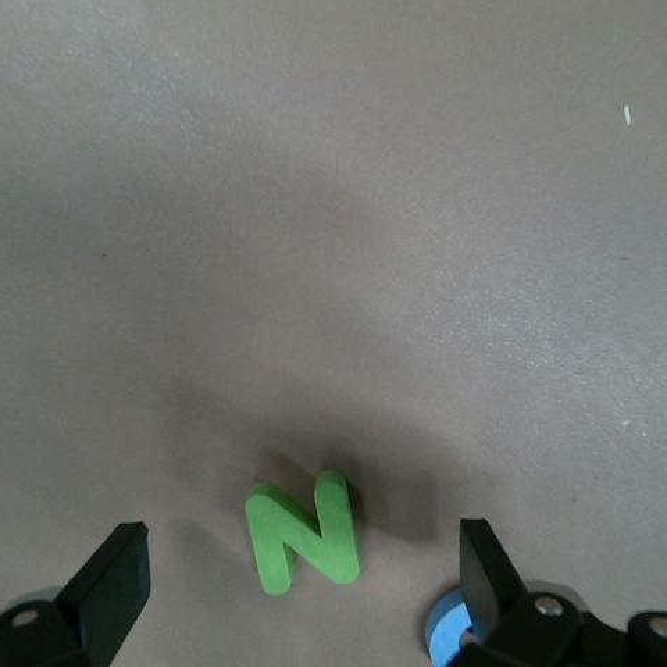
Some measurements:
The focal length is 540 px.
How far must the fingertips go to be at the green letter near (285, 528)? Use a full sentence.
From the end effector fingertips to the green letter near (285, 528) it is 0.010 metres.
